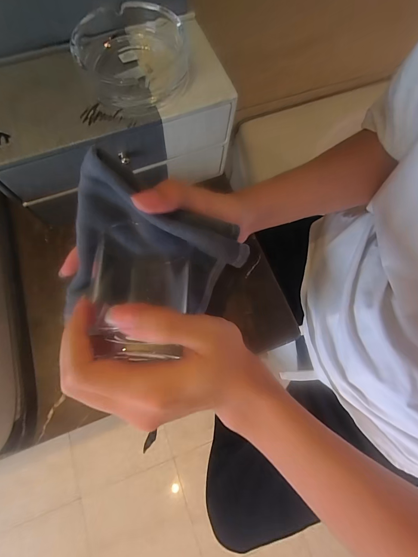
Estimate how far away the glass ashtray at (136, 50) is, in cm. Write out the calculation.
Edges: (71, 54), (188, 54)
Actual size: about 11.4 cm
Apparent size = 188 - 71 = 117 px
Focal length: about 280 px
Distance = focal length * actual size / apparent size = 280 * 11.4 / 117 = 27.3 cm
